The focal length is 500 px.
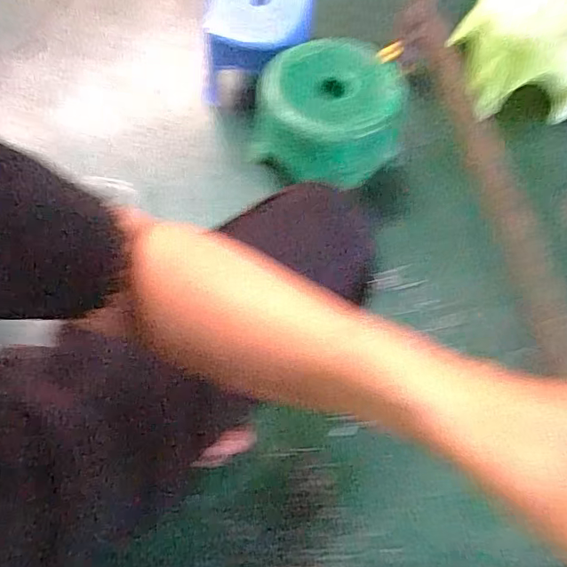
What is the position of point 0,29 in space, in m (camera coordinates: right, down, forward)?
(-0.588, -0.528, 1.046)

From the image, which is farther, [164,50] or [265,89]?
[164,50]

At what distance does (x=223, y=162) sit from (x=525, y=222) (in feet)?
1.86

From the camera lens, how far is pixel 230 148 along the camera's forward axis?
0.89 meters

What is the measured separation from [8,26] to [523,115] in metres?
1.07

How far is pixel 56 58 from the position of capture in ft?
3.35

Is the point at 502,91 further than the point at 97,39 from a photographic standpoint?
No

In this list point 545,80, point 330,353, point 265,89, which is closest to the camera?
point 330,353

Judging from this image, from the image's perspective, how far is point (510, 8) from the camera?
2.992 feet

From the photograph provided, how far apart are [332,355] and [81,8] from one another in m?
1.19

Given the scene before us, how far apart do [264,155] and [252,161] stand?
25 mm

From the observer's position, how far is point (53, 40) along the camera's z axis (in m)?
1.03

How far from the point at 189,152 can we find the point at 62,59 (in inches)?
14.74

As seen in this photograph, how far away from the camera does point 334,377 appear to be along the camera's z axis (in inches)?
7.87

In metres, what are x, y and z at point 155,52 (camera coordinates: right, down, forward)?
(-0.258, -0.465, 1.005)

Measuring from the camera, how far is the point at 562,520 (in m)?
0.14

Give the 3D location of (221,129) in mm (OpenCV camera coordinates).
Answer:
(-112, -281, 904)

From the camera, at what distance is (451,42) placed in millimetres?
1002

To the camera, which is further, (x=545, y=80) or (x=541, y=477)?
(x=545, y=80)

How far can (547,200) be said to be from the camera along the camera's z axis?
0.89 metres

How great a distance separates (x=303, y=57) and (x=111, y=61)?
1.501ft

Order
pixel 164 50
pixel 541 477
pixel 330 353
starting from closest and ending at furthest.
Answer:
pixel 541 477 < pixel 330 353 < pixel 164 50

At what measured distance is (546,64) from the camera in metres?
0.88
